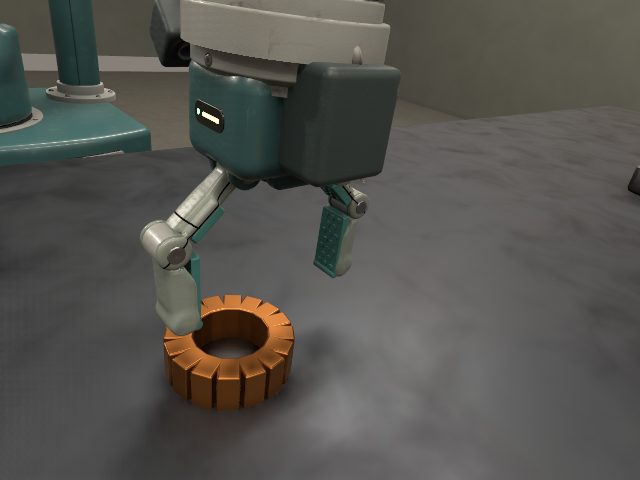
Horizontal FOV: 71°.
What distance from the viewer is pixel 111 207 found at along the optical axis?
0.327 metres

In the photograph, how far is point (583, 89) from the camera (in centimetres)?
414.9

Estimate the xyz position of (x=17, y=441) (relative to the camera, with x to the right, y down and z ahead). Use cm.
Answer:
(-10.7, 7.2, 16.0)

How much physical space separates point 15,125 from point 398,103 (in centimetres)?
541.2

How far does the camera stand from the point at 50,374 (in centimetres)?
18.8

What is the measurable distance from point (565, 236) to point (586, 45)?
462.0cm

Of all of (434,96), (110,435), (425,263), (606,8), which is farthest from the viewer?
(434,96)

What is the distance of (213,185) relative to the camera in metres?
0.159

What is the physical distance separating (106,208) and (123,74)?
546.6 cm

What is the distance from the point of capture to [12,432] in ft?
0.534

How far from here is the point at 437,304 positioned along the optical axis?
26.8 cm

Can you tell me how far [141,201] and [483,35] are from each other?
17.210ft

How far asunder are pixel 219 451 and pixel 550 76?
5027 mm

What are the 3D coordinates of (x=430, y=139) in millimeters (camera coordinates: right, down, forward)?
(152, -138, 620)

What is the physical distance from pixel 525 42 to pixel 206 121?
5.139 m

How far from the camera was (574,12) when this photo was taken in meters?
4.070

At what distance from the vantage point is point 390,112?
0.474ft

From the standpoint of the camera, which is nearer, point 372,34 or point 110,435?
point 372,34

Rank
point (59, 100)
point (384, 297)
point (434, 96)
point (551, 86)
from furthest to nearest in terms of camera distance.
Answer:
point (434, 96) > point (551, 86) > point (59, 100) > point (384, 297)

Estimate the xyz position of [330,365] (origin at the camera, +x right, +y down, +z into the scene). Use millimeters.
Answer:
(5, 59, 212)

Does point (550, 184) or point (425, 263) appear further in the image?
point (550, 184)

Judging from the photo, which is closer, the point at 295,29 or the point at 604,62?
the point at 295,29

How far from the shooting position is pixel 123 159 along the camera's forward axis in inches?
16.29
